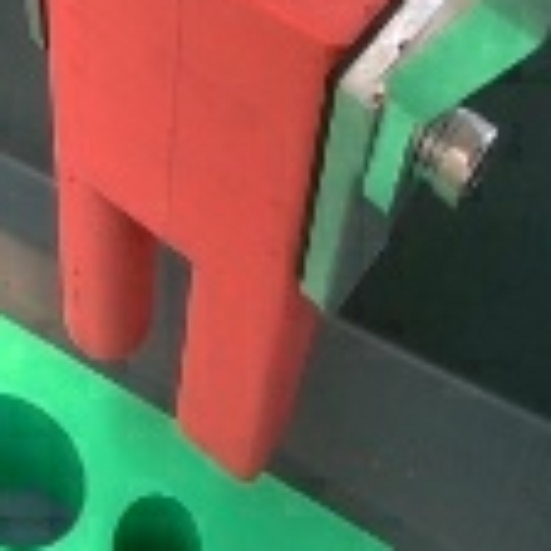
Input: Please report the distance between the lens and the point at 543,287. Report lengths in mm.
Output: About 296 millimeters.
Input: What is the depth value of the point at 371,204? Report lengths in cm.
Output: About 13 centimeters.
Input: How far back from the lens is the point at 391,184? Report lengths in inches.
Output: About 5 inches.
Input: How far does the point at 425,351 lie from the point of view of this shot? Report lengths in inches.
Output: About 13 inches.
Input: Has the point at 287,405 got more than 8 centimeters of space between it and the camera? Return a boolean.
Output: True
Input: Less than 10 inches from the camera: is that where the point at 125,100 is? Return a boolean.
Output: True
